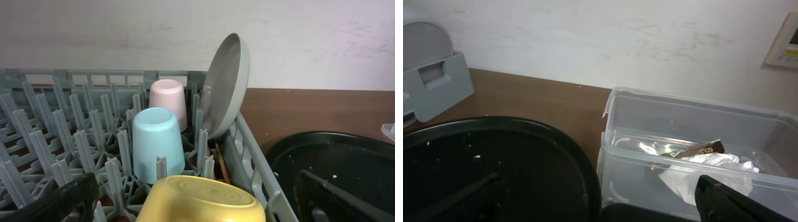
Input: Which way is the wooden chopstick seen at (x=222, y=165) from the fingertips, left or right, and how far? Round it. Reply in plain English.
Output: 0.04 meters right.
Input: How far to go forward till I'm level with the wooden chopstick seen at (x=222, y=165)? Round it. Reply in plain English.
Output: Approx. 0.17 meters.
